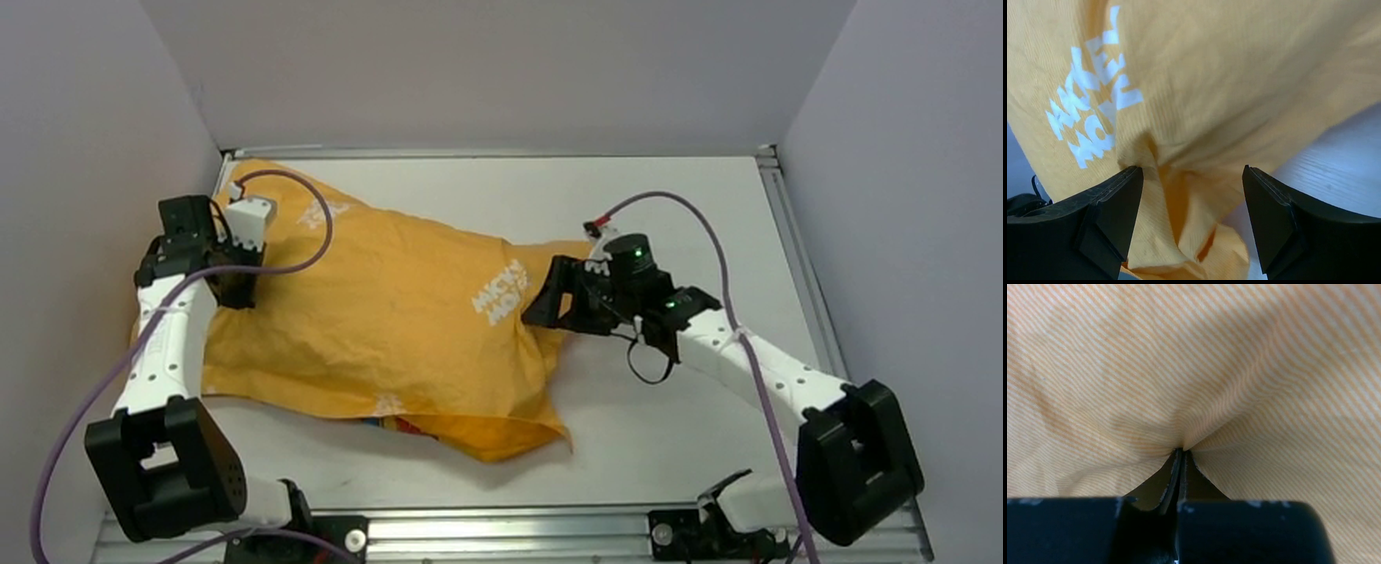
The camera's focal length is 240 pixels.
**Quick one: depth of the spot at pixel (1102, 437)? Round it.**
approximately 14 cm

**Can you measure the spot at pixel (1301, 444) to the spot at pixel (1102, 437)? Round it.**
approximately 11 cm

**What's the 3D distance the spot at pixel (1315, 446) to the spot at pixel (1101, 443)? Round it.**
approximately 12 cm

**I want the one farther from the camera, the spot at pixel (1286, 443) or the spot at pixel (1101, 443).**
the spot at pixel (1101, 443)

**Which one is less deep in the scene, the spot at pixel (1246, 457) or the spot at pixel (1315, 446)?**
the spot at pixel (1315, 446)

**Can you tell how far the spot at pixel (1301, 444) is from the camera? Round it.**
approximately 12 cm

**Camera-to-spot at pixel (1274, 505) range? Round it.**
approximately 3 cm

